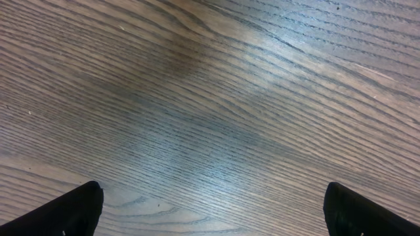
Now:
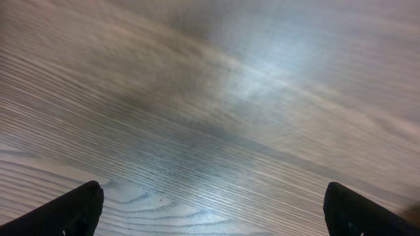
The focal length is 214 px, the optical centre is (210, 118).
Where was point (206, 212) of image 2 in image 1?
[211, 219]
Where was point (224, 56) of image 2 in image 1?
[239, 27]
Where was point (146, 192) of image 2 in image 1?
[141, 196]
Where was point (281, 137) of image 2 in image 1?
[309, 137]
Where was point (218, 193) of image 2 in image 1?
[227, 199]
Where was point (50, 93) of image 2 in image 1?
[13, 78]
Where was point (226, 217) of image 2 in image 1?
[235, 226]
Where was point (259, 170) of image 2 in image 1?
[278, 175]
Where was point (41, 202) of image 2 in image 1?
[23, 203]
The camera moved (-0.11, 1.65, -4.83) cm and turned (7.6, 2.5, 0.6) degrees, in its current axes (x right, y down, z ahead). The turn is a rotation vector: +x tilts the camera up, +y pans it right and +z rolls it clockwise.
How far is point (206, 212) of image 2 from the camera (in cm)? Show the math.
Match in image 1: (211, 219)
Lens distortion: small
Corrected for the turn = (211, 219) rotated by (-7.6, -2.5, -0.6) degrees = (203, 256)
Disparity in y = 256 - 212 = 44 px
Pixels from centre = 256 - 118 = 138 px
Depth = (focal length * move down - pixels from centre * move ahead) / disparity = (214 * 1.65 - 138 * (-4.83)) / 44 = (353.1 - (-666.54)) / 44 = 1019.64 / 44 = 23.2 cm
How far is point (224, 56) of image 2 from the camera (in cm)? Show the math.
Match in image 1: (239, 27)
Lens distortion: small
Corrected for the turn = (239, 27) rotated by (-7.6, -2.5, -0.6) degrees = (228, 59)
Disparity in x = 228 - 224 = 4 px, too small to triangulate
Depth: about 19.4 cm
